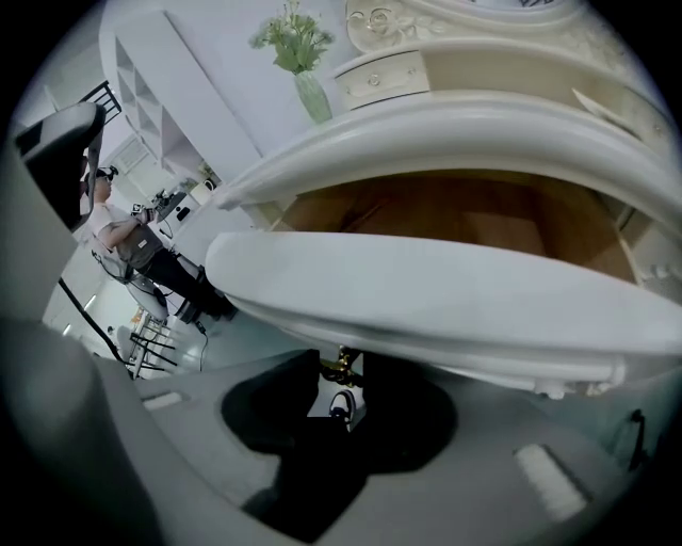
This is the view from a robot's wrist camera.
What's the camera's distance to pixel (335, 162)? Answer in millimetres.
81mm
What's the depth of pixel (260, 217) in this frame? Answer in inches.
9.3in
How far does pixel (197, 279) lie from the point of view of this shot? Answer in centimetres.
110.5cm
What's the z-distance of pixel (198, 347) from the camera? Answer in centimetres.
123.8cm
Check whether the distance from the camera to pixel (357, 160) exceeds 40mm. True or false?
true
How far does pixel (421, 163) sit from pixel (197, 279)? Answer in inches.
64.6in
